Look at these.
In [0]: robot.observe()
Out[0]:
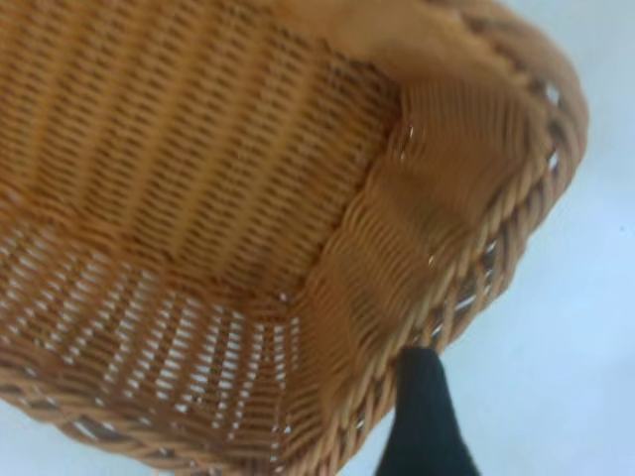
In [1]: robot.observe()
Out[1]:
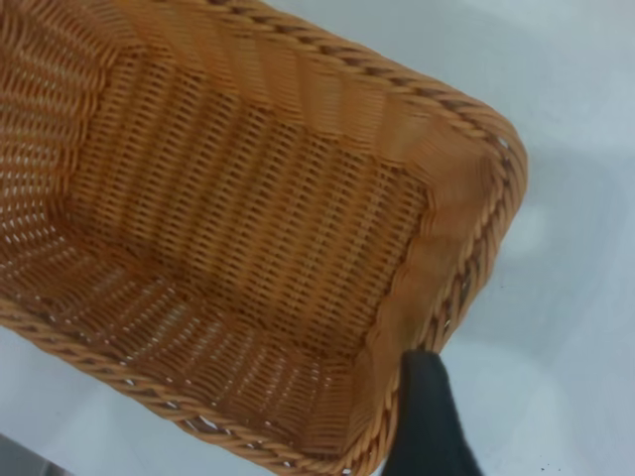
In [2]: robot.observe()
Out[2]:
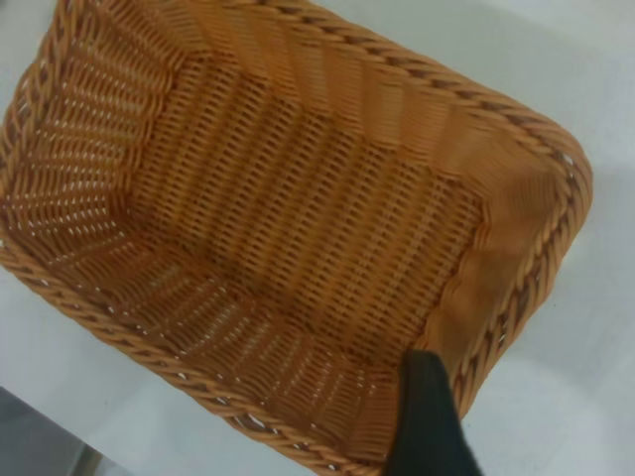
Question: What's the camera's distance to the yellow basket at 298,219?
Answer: 0.381 m

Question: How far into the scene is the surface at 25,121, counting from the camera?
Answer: 0.339 m

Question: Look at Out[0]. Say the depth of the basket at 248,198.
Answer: 0.266 m

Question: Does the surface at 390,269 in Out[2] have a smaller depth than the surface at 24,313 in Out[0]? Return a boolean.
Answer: false

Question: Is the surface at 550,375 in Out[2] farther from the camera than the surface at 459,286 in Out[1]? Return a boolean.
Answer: true

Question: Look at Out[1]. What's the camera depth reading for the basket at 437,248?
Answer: 0.320 m

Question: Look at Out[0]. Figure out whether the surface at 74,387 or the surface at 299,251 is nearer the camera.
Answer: the surface at 74,387

